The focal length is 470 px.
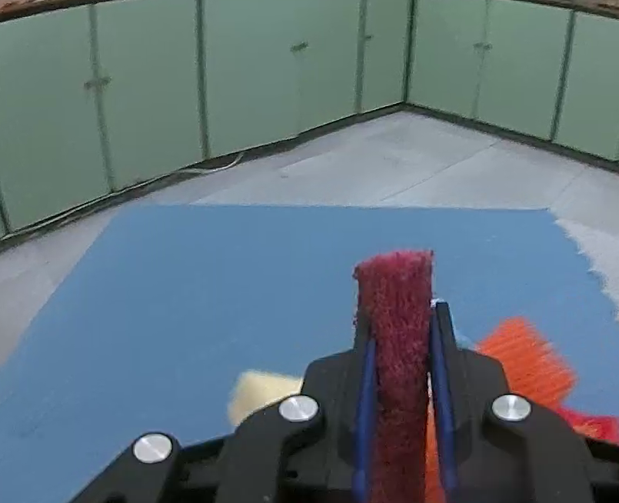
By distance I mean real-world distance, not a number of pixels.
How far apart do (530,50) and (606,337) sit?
2132 mm

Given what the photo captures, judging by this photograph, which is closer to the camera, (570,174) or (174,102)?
(174,102)

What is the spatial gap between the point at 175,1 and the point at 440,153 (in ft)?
4.45

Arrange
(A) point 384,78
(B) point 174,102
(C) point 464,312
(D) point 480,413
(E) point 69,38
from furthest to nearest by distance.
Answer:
1. (A) point 384,78
2. (B) point 174,102
3. (E) point 69,38
4. (C) point 464,312
5. (D) point 480,413

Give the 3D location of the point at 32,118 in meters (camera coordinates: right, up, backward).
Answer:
(-0.941, 0.400, -1.330)

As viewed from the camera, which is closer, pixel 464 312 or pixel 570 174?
pixel 464 312

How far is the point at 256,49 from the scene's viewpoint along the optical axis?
1.83 metres

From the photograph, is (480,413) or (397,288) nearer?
(480,413)

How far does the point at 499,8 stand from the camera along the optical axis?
2.02 meters

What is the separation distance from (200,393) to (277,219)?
26.1cm

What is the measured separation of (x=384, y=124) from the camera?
2.49 m

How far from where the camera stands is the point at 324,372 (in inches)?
3.65

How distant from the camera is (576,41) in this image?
1805mm

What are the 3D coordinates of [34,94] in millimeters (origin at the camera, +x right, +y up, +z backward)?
(-929, 470, -1299)

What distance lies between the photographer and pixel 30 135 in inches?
53.07

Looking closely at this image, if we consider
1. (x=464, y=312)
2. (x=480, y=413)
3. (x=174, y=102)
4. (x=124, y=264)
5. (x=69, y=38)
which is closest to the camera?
(x=480, y=413)

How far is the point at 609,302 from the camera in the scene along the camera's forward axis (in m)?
0.38

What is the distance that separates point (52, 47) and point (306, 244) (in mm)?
1313

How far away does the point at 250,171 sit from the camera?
1957 millimetres

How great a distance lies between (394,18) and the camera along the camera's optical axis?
233.9 centimetres

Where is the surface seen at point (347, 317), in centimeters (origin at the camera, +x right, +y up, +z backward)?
(3.1, -5.6, -40.4)

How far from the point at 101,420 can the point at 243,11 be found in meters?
1.76

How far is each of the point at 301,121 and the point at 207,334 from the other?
75.17 inches
